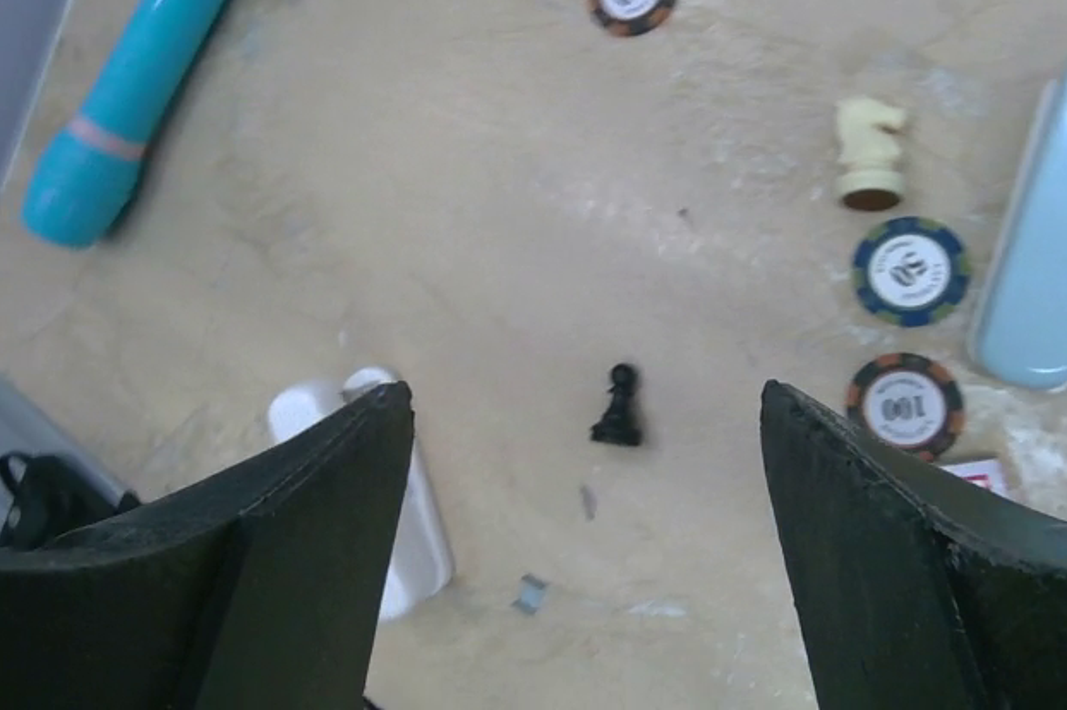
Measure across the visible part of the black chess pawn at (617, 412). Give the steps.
True size ≈ 3.2 cm
Edge pixels: (617, 364), (617, 445)
Size in the image = 445 - 364 = 81 px
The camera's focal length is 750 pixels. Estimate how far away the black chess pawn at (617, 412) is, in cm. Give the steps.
Distance from the camera = focal length × true size / size in the image = 750 × 3.2 / 81 = 29.6 cm
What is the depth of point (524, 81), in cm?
33.2
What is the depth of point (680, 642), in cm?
29.4
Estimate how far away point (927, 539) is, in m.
0.078
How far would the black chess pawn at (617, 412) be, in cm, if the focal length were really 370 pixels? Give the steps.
Distance from the camera = focal length × true size / size in the image = 370 × 3.2 / 81 = 14.6 cm
